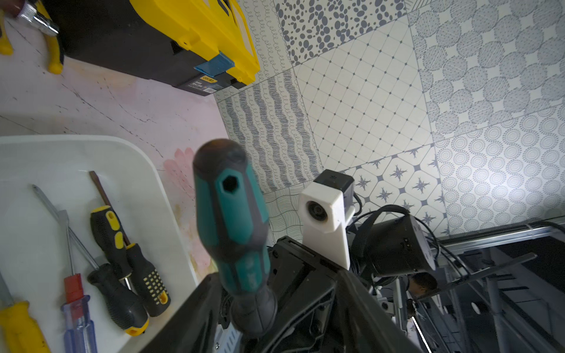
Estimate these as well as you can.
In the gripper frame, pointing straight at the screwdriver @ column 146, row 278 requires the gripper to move down.
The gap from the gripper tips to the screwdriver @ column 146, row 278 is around 24 centimeters.
